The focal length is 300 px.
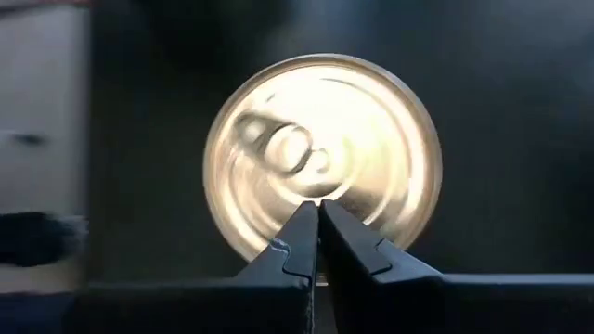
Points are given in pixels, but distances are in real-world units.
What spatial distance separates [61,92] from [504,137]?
10.06 inches

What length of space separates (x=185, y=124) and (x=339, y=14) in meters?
0.11

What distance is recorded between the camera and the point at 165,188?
0.552 feet

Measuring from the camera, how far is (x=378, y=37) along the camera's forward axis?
17.2 cm

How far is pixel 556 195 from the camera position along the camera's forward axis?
15.0 cm

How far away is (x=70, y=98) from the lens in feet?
0.60

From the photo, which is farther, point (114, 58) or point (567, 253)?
point (114, 58)

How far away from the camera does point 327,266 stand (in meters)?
0.09

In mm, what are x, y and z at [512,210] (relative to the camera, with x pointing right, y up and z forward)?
(109, -22, 150)

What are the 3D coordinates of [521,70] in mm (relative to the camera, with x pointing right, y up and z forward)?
(121, 51, 161)

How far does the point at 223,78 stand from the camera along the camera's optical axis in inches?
6.84

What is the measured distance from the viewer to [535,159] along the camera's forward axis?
15.5 centimetres

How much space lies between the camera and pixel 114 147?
176 mm

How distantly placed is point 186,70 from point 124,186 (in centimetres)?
7.5

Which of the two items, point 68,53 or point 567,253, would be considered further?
point 68,53

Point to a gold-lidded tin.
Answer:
(372, 121)

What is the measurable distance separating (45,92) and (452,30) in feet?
0.81
